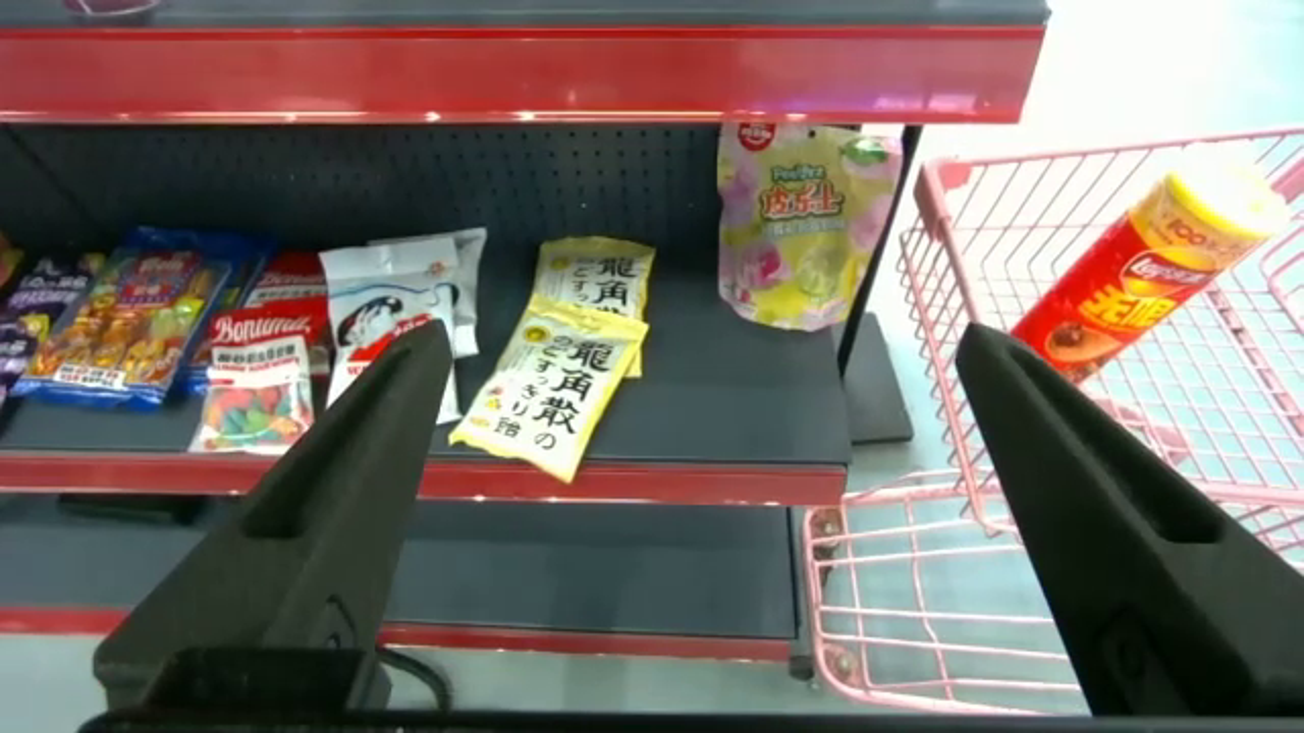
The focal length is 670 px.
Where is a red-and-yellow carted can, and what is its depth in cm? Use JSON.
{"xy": [1211, 212], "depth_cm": 38.7}
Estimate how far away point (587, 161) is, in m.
0.705
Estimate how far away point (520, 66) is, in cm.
30.0
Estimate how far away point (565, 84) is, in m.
0.302
